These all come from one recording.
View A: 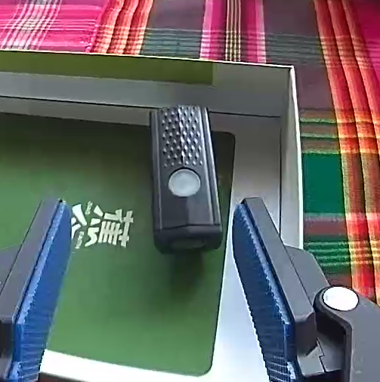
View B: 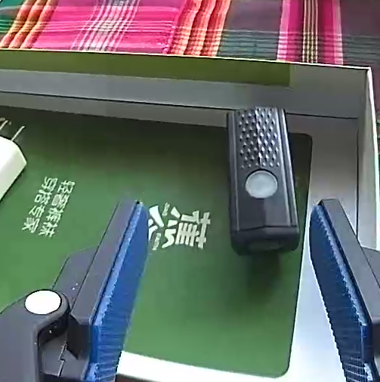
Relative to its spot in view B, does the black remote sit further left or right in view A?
left
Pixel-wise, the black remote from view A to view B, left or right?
right
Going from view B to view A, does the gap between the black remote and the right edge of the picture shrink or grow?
grow
